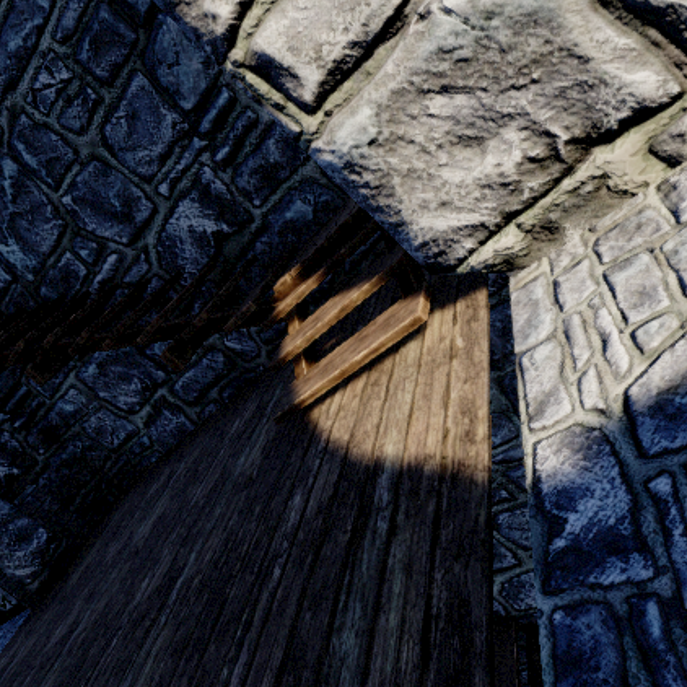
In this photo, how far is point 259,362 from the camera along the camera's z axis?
505cm

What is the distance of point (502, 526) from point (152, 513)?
3.42m

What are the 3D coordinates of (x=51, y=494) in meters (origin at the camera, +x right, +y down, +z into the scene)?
(-3.65, 1.88, 6.11)

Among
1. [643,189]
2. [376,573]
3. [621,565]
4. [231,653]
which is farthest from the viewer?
[643,189]

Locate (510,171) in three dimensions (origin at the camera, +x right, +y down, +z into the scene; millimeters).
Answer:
(637, -676, 2128)

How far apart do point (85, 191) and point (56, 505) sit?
385cm

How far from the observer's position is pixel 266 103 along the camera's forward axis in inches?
86.6

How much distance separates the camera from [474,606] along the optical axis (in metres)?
1.26

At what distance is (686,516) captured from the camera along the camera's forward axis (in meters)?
1.09

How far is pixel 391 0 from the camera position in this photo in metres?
1.88

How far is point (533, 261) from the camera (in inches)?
92.0

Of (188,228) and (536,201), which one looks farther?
(188,228)

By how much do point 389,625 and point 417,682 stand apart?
185mm

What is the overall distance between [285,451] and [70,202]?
10.8ft

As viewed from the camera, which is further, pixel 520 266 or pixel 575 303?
pixel 520 266

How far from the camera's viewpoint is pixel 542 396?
1.66 meters

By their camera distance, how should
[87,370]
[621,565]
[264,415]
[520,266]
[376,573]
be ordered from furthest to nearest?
[87,370], [264,415], [520,266], [376,573], [621,565]

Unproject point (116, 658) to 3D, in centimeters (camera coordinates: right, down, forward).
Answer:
(-120, 165, 264)

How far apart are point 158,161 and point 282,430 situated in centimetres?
249

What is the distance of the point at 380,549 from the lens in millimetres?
1671

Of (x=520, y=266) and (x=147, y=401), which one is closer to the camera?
(x=520, y=266)

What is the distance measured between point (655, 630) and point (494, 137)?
1.68 metres

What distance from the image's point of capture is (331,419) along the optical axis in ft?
9.13
